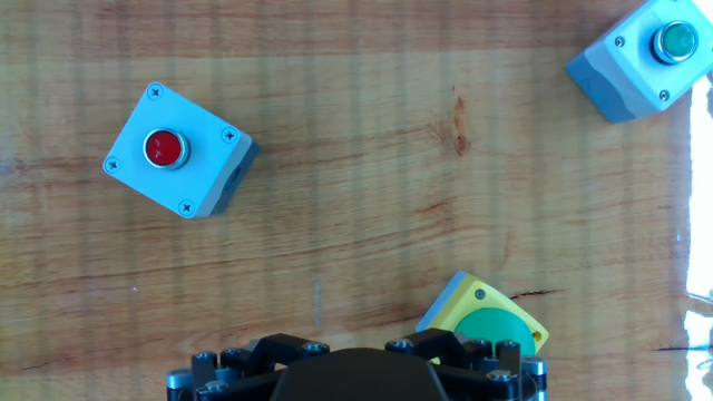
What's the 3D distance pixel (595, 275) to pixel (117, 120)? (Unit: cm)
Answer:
44.3 cm
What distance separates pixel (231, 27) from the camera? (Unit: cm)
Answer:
44.0 cm
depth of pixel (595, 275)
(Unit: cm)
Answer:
45.1 cm
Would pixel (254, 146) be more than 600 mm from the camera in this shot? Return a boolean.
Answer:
False
